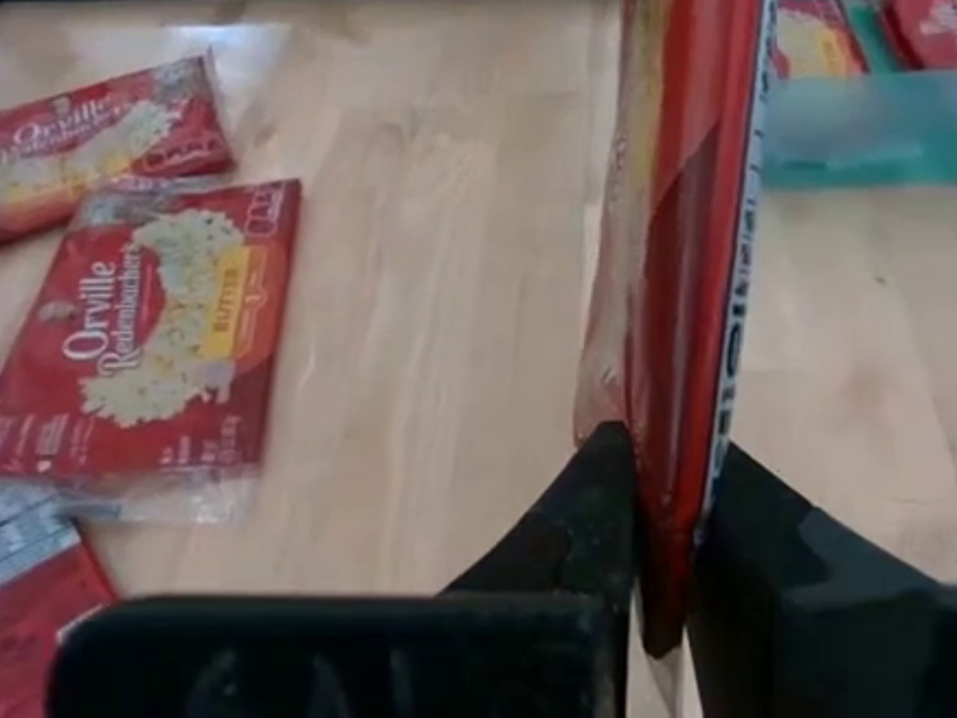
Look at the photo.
> Looking at the popcorn bag at (x=124, y=420), how wide is it (inches)?
approximately 4.2 inches
